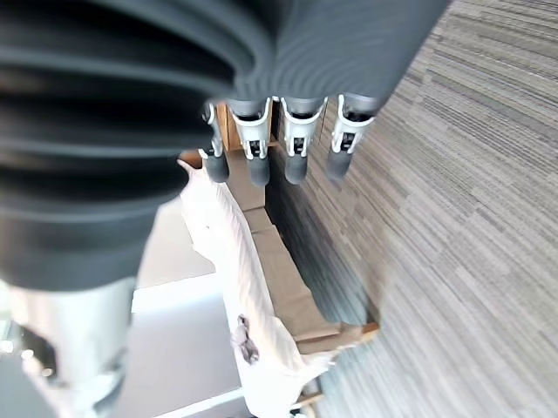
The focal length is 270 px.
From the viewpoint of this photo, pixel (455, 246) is 29 inches away.
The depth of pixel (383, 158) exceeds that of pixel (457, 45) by 11 inches.
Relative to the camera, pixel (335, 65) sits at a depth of 3 inches.
